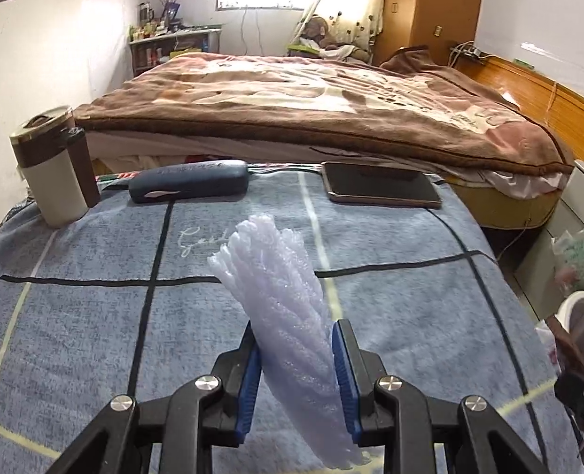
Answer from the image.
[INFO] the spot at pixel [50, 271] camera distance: 9 in.
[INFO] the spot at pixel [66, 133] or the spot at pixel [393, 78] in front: The spot at pixel [66, 133].
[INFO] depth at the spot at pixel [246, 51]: 89 in.
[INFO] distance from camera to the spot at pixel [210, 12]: 77 in.
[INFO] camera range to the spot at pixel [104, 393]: 6 in.
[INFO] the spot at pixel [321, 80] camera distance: 46 in.
